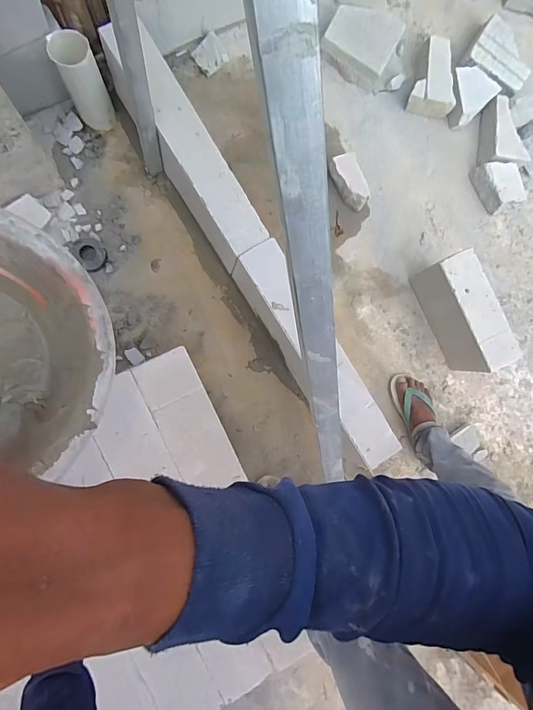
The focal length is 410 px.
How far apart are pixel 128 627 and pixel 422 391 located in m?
1.15

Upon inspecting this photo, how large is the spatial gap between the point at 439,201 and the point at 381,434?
2.463 feet

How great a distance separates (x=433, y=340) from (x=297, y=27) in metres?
1.10

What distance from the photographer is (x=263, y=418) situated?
3.670 feet

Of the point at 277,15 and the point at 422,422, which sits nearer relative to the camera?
the point at 277,15

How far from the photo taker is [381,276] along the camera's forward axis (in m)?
1.20

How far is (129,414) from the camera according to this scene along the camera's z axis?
26.75 inches

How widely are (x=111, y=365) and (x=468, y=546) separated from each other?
29.6 cm

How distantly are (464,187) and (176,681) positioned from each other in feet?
4.67

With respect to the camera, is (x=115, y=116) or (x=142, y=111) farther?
(x=115, y=116)

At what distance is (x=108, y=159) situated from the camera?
1066 mm

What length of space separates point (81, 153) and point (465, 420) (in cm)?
130.3

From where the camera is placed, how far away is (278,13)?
204 millimetres

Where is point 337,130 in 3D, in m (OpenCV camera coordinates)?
(0.209, -0.662, 1.198)

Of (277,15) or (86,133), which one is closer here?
(277,15)

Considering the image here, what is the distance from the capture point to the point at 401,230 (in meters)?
1.22

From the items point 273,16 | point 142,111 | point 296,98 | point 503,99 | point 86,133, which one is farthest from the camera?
point 503,99

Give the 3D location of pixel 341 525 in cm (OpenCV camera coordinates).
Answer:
(2.9, 6.6, 15.6)

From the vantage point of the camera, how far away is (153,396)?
2.261 feet

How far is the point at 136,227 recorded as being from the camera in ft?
3.56

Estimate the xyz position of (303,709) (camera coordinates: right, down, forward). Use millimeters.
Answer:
(101, 958, 1095)

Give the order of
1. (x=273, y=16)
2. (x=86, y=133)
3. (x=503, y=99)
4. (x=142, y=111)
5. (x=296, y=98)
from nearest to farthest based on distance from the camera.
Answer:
(x=273, y=16) < (x=296, y=98) < (x=142, y=111) < (x=86, y=133) < (x=503, y=99)

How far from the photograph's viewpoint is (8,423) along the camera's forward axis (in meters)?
0.42
